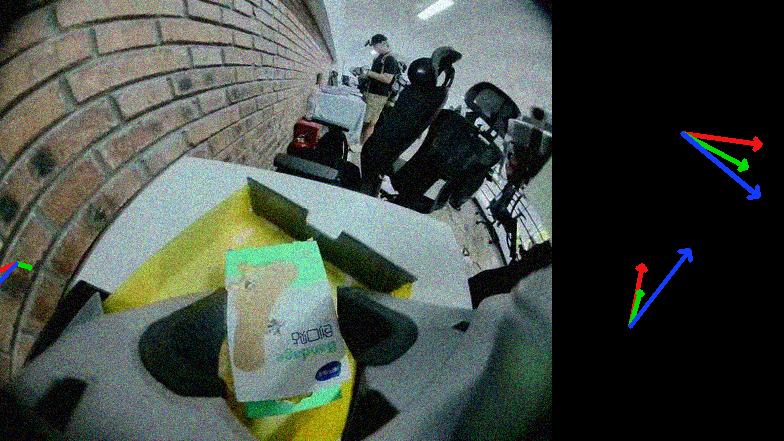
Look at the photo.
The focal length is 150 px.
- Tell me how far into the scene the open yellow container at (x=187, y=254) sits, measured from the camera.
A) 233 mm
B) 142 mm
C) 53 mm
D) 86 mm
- B
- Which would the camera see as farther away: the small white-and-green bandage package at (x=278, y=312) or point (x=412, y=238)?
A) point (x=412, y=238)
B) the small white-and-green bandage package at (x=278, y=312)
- A
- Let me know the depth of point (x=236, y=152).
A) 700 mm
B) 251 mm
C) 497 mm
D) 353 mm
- C
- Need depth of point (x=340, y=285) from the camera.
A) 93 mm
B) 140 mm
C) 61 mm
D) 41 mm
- B
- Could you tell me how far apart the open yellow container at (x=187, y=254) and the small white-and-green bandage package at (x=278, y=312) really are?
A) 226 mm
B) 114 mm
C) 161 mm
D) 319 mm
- B
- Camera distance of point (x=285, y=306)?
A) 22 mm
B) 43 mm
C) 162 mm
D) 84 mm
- D
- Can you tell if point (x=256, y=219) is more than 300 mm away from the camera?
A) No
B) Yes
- A
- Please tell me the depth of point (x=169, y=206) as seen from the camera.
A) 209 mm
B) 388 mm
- A
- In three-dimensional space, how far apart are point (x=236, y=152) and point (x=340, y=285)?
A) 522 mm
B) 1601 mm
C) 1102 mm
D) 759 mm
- A
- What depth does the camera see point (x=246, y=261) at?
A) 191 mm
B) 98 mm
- B
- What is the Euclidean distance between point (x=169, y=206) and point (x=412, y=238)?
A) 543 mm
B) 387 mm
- B
